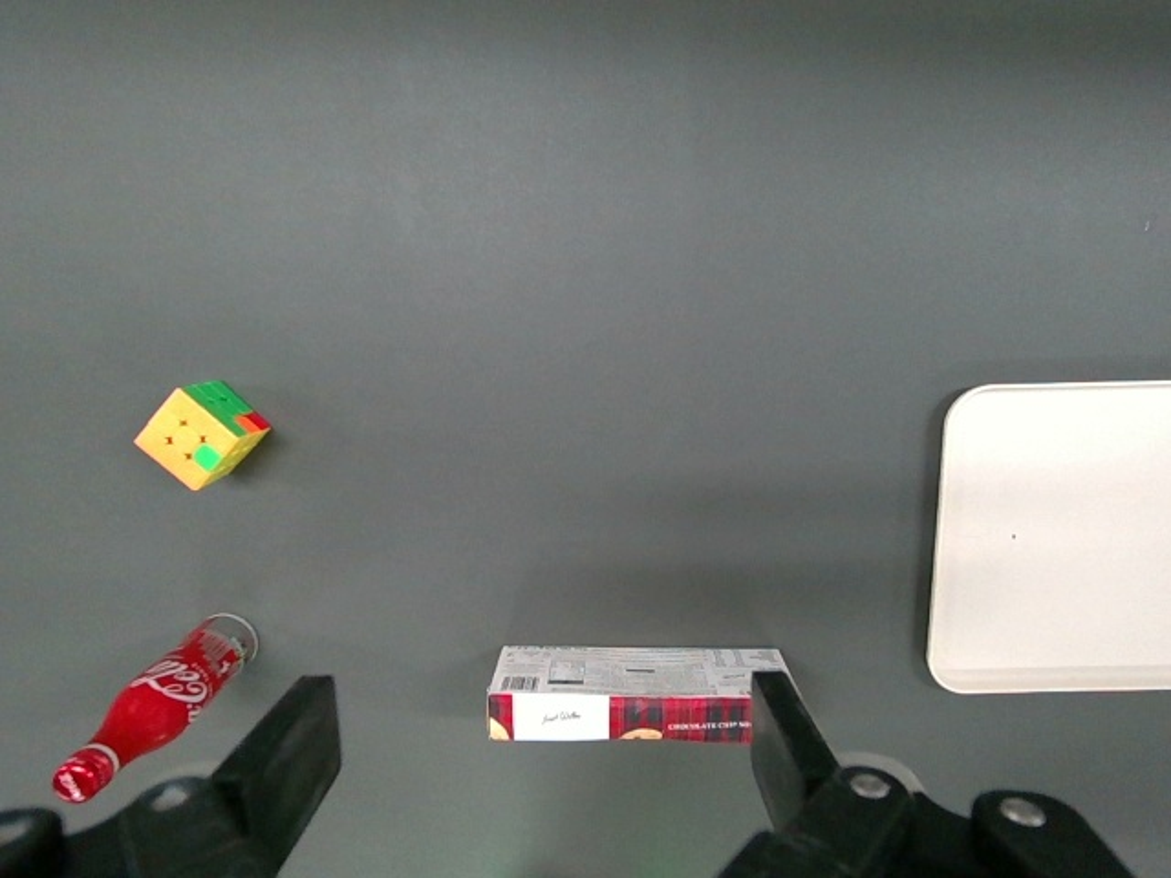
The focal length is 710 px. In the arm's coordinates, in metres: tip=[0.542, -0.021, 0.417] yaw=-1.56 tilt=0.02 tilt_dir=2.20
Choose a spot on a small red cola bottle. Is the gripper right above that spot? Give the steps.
Small red cola bottle: pixel (149, 703)
Going straight down, the gripper lands at: (582, 422)
Gap right in the picture ≈ -0.295 m
Gap up in the picture ≈ -0.175 m
Picture right, in the arm's axes = (cos(yaw), sin(yaw)) = (cos(-1.56), sin(-1.56)) = (0.011, -1.000)
Picture up, in the arm's axes = (-sin(yaw), cos(yaw)) = (1.000, 0.011)
Move = gap right × picture right + gap up × picture up = -0.295 × (0.011, -1.000) + (-0.175) × (1.000, 0.011) = (-0.178, 0.293) m
Goal = tip + move = (0.542, -0.021) + (-0.178, 0.293) = (0.364, 0.272) m
Distance to move = √((-0.178)² + 0.293²) = 0.343 m
Lined up (within 0.02 m)? 0.343 ≥ 0.02, so no
